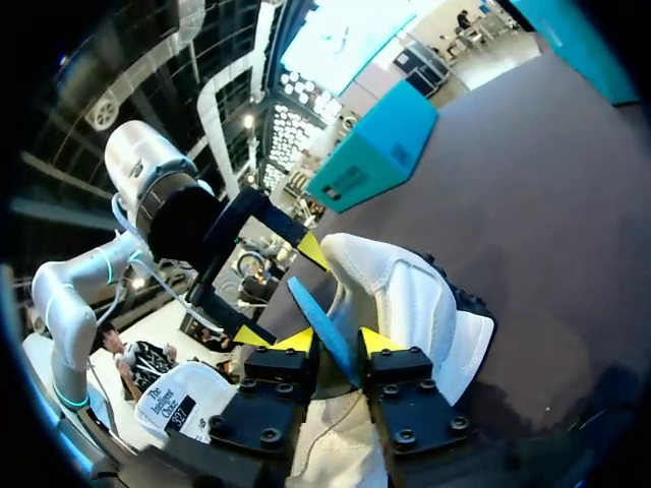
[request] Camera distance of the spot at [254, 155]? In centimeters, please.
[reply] Roughly 646.2 cm from the viewpoint.
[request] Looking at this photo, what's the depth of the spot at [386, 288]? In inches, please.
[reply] Estimated at 4.2 in.
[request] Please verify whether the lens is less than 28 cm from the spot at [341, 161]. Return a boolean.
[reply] False
